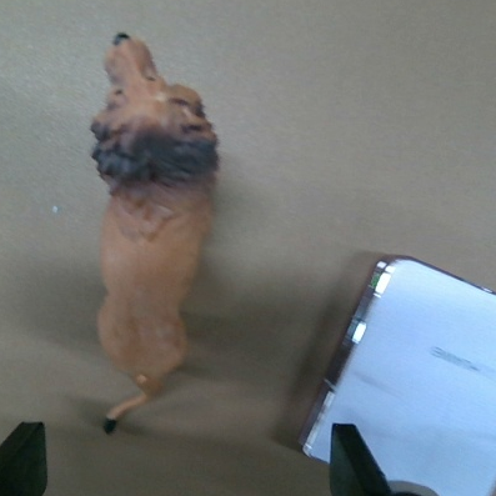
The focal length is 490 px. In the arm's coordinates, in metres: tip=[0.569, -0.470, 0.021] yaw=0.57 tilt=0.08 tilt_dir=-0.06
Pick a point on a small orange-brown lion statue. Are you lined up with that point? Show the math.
Small orange-brown lion statue: pixel (153, 238)
Where the gripper would land: (189, 397)
Gap right in the image ≈ -0.008 m
Gap up in the image ≈ 0.069 m
Image right, in the arm's axes = (cos(yaw), sin(yaw)) = (cos(0.57), sin(0.57)) = (0.842, 0.540)
Image up, in the arm's axes = (-sin(yaw), cos(yaw)) = (-0.540, 0.842)
Move = gap right × image right + gap up × image up = -0.008 × (0.842, 0.540) + 0.069 × (-0.540, 0.842) = (-0.044, 0.054) m
New position = tip + move = (0.569, -0.470) + (-0.044, 0.054) = (0.525, -0.416) m
Length of the move = √((-0.044)² + 0.054²) = 0.070 m
Lined up (within 0.02 m)? 0.070 ≥ 0.02, so no
